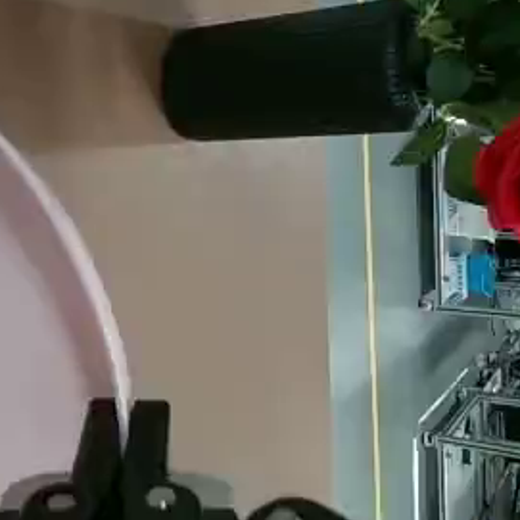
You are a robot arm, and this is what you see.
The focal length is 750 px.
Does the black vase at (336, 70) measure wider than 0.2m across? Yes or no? no
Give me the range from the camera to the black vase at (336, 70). 50.9cm
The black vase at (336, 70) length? 19.6cm
